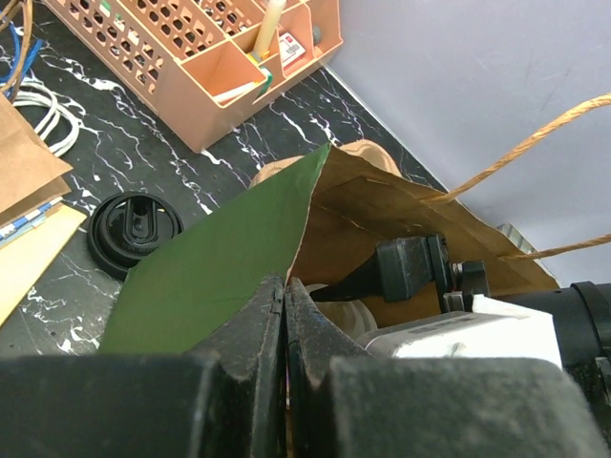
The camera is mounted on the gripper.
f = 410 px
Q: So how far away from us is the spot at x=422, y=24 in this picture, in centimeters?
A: 60.1 cm
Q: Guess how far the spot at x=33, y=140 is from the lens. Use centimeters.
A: 33.5 cm
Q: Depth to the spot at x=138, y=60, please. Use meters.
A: 0.460 m
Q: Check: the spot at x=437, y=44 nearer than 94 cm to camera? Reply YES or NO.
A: YES
